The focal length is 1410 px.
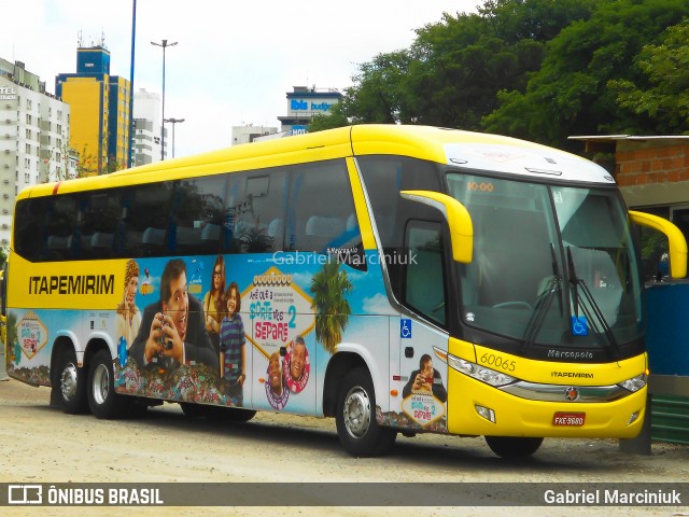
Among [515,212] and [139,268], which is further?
[139,268]

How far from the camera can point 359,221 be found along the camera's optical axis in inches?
596

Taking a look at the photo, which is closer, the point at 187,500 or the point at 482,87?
the point at 187,500

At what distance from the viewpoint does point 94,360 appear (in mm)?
21688

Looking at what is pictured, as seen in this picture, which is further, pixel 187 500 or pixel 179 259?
pixel 179 259

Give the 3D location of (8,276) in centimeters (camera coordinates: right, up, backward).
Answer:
(-580, -31, -2431)

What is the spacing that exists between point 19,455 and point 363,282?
3998 mm

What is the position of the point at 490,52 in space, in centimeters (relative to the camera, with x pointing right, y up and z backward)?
(549, 776, -5303)

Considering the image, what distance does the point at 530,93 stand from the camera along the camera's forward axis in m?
41.2

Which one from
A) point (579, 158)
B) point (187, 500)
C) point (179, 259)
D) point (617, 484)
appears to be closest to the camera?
point (187, 500)

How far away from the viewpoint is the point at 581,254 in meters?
14.3

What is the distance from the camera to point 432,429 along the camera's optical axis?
1402 centimetres

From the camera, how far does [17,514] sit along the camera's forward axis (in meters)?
9.66

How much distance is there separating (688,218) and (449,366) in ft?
16.1

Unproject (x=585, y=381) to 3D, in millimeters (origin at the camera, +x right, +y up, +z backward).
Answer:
(2376, -1217, -13914)

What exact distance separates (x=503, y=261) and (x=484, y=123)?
30846mm

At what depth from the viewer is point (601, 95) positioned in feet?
125

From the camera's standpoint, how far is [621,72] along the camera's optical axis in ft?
127

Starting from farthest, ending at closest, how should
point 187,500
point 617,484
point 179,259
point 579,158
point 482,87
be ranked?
point 482,87 > point 179,259 > point 579,158 > point 617,484 > point 187,500

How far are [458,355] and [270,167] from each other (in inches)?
176

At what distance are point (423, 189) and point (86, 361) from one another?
913cm

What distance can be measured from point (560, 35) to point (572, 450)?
25876 mm

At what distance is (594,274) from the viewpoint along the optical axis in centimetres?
1436
